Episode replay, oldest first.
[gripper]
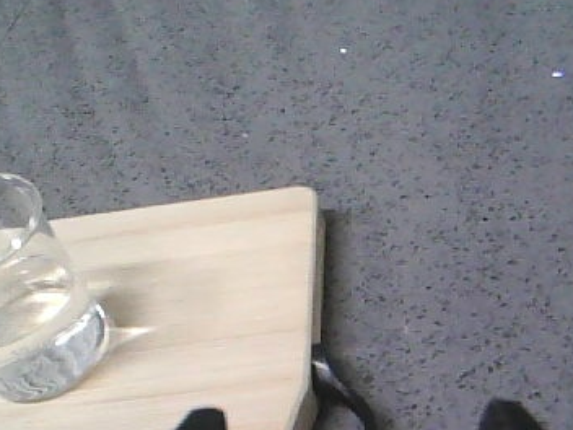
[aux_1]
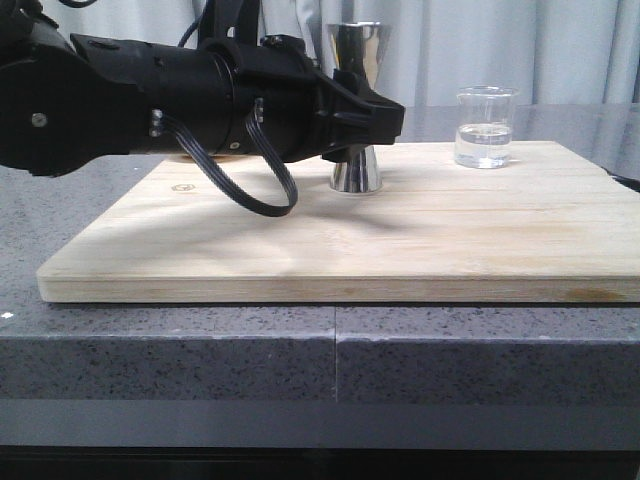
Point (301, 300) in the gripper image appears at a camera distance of 0.274 metres.
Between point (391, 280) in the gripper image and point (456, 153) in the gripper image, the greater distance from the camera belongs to point (456, 153) in the gripper image.
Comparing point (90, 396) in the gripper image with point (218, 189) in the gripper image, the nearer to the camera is point (90, 396) in the gripper image.
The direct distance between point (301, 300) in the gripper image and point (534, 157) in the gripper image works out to 0.126 metres.
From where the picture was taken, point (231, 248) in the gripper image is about 0.303 metres away.
